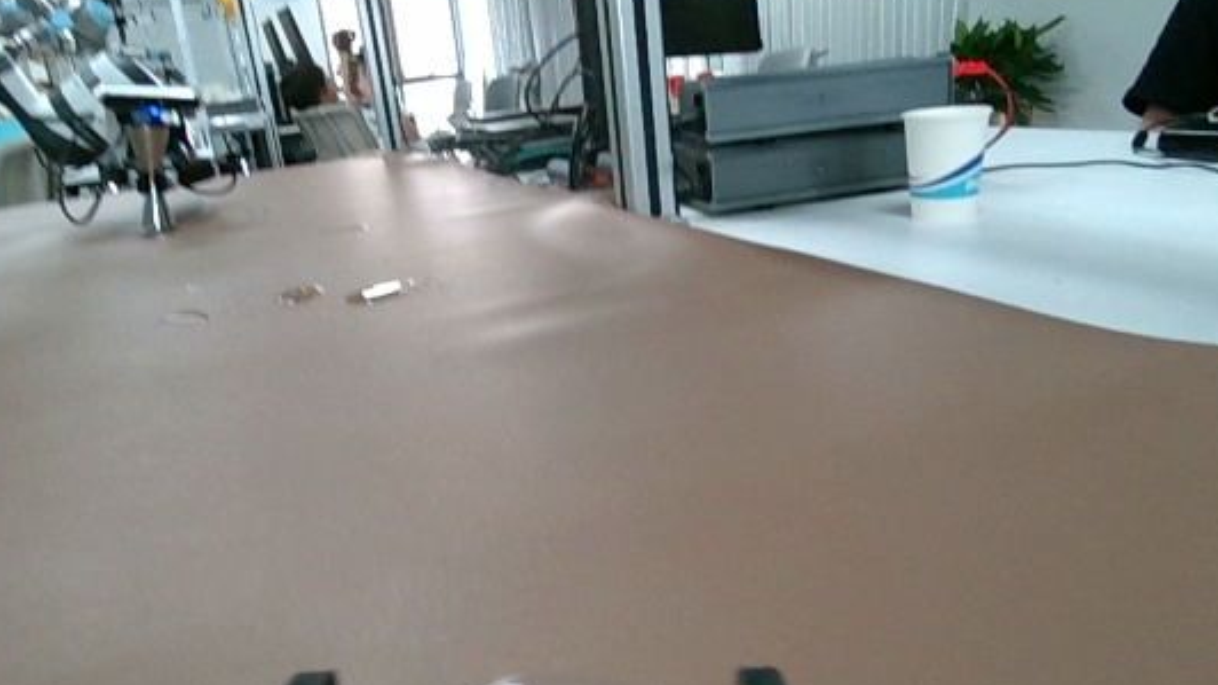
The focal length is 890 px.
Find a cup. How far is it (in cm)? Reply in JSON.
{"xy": [942, 134], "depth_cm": 69.2}
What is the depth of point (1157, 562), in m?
0.237
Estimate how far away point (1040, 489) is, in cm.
28.0
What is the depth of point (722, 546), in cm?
26.7
